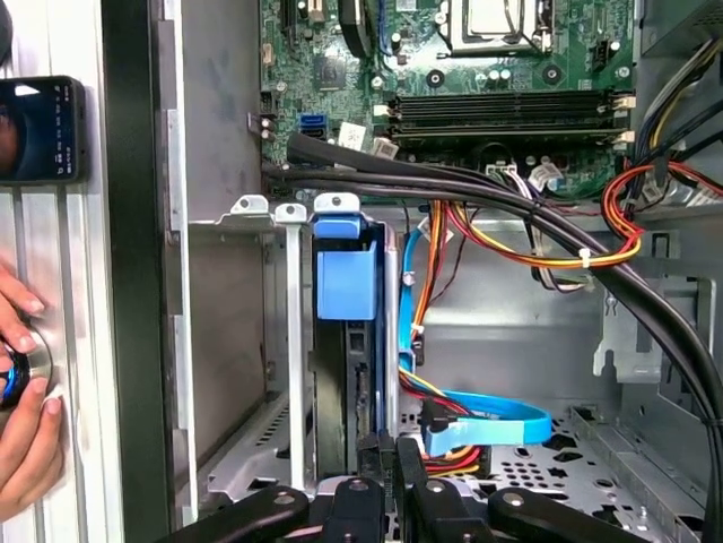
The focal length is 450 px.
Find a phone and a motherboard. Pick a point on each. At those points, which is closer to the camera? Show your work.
Phone: at (41, 108), depth ≈ 33.3 cm
Motherboard: at (486, 85), depth ≈ 29.2 cm
Comparison: 29.2 < 33.3
Answer: motherboard
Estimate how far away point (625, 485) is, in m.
0.219
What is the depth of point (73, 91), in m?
0.331
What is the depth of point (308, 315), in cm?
18.3
